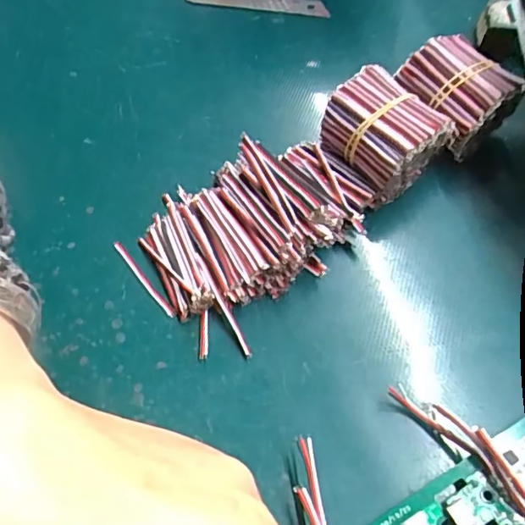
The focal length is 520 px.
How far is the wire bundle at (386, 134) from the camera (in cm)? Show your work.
Opposite edges: (331, 94), (422, 172)
Actual span ≈ 5.7 cm
Span in the image = √((422 − 331)² + (172 − 94)²) = 120 px
Distance from the camera = focal length × actual span ÷ span in the image = 520 × 5.7 ÷ 120 = 24.7 cm
